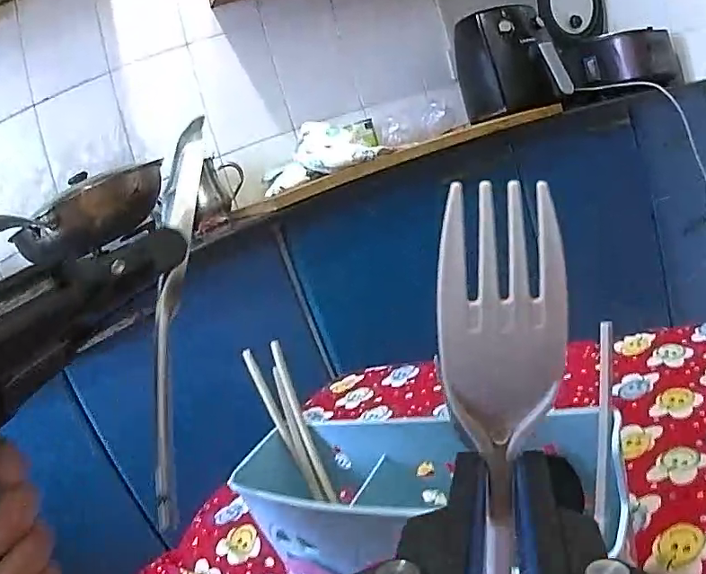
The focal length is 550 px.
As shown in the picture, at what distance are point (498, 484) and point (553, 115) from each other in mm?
1007

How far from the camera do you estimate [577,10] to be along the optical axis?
1.385 metres

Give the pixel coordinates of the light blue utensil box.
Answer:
(314, 495)

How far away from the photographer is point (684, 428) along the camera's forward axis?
310mm

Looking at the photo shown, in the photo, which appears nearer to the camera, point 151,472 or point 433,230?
point 151,472

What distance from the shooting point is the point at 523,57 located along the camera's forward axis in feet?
3.867

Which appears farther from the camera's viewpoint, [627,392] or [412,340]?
[412,340]

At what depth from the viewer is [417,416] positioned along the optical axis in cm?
48.7

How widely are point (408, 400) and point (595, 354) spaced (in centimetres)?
18.4

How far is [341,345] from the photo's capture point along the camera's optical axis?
871mm

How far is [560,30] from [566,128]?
53.9cm

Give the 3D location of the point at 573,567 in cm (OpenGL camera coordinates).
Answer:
(3.3, -4.5, -7.4)

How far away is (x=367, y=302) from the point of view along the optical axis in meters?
0.883

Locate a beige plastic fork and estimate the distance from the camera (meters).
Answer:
[502,351], 0.122 meters

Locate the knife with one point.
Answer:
(168, 333)

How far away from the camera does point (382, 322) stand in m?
0.896

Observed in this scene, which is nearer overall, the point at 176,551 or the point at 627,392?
the point at 627,392

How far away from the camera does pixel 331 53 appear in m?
1.342

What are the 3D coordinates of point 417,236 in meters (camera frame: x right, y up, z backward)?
(0.105, 0.083, -0.909)

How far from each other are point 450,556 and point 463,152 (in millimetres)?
906

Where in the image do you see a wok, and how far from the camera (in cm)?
[99, 207], 85.1 cm

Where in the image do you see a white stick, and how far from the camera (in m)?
(603,415), 0.205 m
